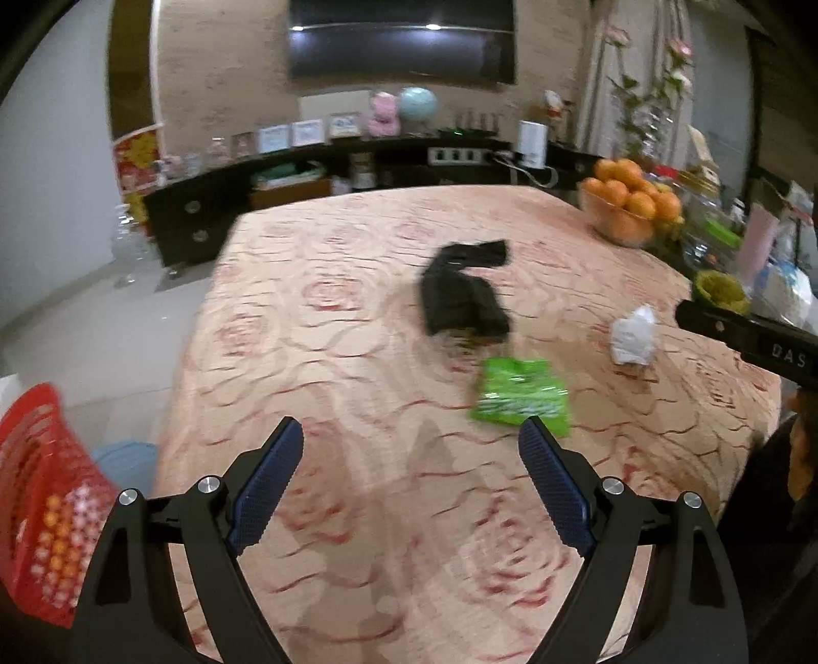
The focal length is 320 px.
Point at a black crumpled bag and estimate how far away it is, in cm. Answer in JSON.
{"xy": [463, 297], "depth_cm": 21.7}
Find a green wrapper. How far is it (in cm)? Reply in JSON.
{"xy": [522, 399], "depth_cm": 17.3}
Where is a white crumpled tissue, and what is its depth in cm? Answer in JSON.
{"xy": [634, 335], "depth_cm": 21.5}
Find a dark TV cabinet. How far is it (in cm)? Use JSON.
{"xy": [313, 156], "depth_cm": 112.7}
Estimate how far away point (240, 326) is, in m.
0.260
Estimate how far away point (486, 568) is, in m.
0.119
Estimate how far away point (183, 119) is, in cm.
102.3
